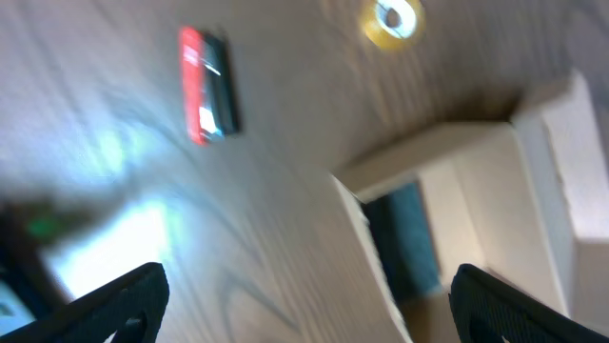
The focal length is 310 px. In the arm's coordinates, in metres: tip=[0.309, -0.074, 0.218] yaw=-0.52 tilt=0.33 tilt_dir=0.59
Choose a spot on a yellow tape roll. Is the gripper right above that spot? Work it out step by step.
Yellow tape roll: at (392, 17)
Going straight down, the gripper lands at: (272, 167)
Gap right in the picture: about 0.115 m
Gap up in the picture: about 0.149 m
Picture right, in the arm's axes = (cos(yaw), sin(yaw)) = (cos(-0.52), sin(-0.52)) = (0.868, -0.497)
Picture up, in the arm's axes = (-sin(yaw), cos(yaw)) = (0.497, 0.868)
Move = gap right * picture right + gap up * picture up = 0.115 * (0.868, -0.497) + 0.149 * (0.497, 0.868) = (0.174, 0.072) m
Target = tip + move = (0.309, -0.074) + (0.174, 0.072) = (0.483, -0.002) m
Length of the move = sqrt(0.174^2 + 0.072^2) = 0.188 m
Lined up (within 0.02 m)? 0.188 >= 0.02, so no
